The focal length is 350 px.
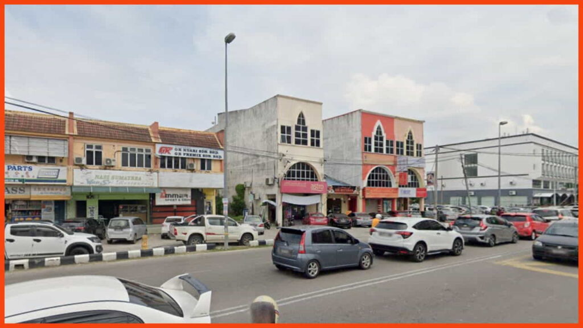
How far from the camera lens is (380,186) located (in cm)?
3781

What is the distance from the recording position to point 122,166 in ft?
77.3

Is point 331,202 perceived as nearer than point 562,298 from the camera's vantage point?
No

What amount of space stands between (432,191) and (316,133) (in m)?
44.8

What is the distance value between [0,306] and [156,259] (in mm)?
10926

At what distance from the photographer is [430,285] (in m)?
8.74

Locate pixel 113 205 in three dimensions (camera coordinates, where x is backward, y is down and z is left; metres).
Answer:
(-23.95, 2.90, 12.31)

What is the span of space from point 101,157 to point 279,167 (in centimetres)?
1374

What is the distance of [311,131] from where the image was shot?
32.9 metres

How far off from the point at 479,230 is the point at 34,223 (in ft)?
59.2

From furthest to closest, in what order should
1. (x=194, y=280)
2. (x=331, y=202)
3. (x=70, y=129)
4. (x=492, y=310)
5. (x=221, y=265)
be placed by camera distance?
1. (x=331, y=202)
2. (x=70, y=129)
3. (x=221, y=265)
4. (x=492, y=310)
5. (x=194, y=280)

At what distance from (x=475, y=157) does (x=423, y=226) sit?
60521 mm

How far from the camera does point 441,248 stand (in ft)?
41.9

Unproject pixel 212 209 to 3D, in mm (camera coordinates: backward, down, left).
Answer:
(-26984, 3573, 6148)

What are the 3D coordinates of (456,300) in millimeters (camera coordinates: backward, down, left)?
(-7395, 2925, -3534)

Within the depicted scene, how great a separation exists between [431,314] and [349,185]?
97.7 feet

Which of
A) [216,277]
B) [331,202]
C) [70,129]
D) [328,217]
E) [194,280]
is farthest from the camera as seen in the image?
[331,202]

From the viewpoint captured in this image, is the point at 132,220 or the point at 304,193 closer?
the point at 132,220

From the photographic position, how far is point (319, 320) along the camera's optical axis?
20.5 ft

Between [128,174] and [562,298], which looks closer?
[562,298]

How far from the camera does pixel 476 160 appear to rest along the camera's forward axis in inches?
2552

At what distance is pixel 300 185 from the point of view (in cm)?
3055

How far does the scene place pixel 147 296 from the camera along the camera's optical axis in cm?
359
